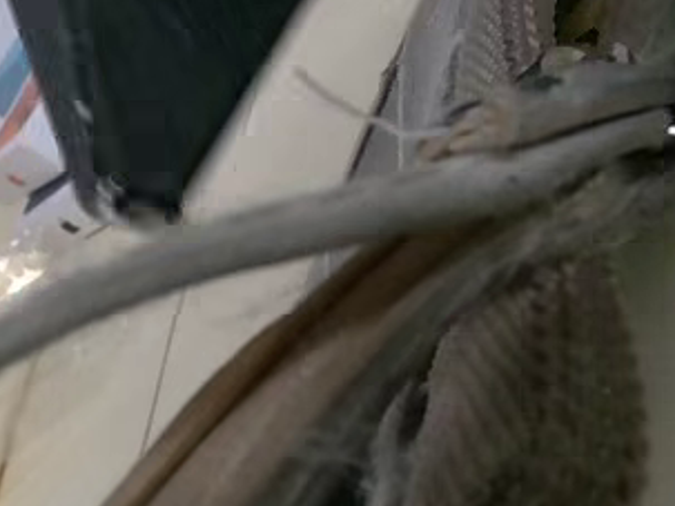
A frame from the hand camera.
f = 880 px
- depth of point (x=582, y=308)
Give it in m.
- 0.056 meters or so.
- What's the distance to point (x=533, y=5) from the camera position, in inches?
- About 3.2 inches from the camera.
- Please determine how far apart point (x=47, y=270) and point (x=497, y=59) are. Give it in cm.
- 38.0 centimeters
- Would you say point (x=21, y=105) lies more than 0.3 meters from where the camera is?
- yes
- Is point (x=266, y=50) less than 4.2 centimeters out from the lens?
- no
